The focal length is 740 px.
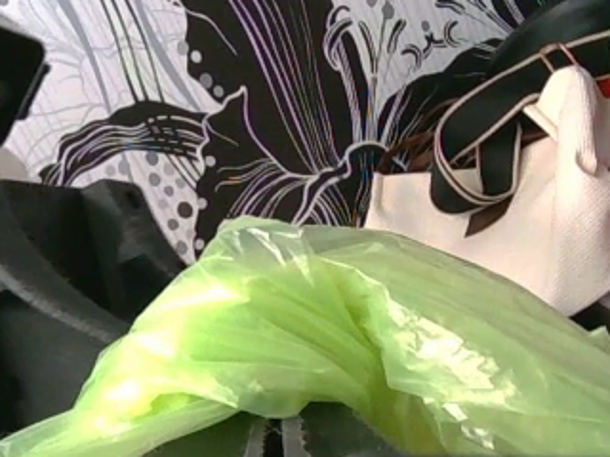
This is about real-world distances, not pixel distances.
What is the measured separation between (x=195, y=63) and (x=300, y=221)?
19.0cm

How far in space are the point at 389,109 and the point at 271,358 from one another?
2.267ft

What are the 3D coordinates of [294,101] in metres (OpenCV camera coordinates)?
(-0.011, -0.124, 0.732)

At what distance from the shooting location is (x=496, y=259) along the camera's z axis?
2.037 ft

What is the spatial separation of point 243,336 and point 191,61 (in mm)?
608

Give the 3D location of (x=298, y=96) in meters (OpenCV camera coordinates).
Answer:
(-0.007, -0.129, 0.733)

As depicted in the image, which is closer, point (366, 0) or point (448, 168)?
point (448, 168)

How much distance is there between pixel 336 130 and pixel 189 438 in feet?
2.228

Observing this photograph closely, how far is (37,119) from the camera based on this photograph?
2.100 feet

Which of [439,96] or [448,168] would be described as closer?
[448,168]

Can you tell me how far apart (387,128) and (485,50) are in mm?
140

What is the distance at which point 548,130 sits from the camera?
2.009 feet

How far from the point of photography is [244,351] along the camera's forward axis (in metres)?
0.106

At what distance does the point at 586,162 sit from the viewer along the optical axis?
538mm

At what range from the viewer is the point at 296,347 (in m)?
0.109

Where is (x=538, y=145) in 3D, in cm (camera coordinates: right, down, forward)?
(20.1, -7.1, 65.2)

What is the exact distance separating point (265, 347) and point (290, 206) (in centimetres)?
64.6

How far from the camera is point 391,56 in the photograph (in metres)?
0.765

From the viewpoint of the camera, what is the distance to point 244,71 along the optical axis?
0.707 m

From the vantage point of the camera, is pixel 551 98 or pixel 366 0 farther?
pixel 366 0

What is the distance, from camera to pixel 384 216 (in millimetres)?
728
